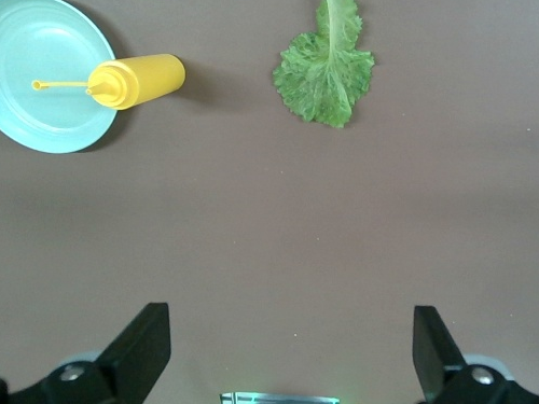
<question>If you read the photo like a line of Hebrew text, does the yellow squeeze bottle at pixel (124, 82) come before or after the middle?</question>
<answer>after</answer>
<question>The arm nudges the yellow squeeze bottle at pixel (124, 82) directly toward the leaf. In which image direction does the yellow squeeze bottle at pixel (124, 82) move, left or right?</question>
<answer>right</answer>
